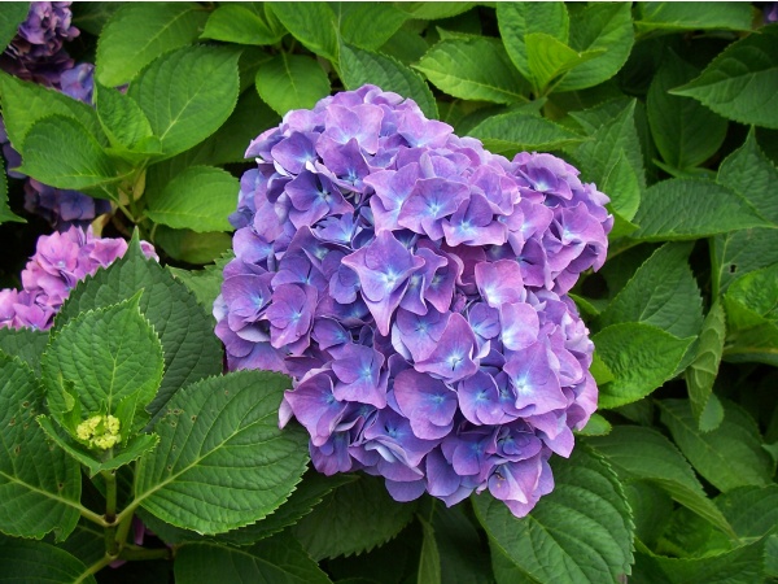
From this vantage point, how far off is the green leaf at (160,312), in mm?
Roughly 605 mm.
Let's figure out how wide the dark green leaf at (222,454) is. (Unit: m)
Roughly 0.080 m.
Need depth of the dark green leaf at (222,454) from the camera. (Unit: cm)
Roughly 55.8 cm.
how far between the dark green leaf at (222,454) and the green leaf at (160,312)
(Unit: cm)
Roughly 8.3 cm.
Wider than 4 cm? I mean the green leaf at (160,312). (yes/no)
Yes.
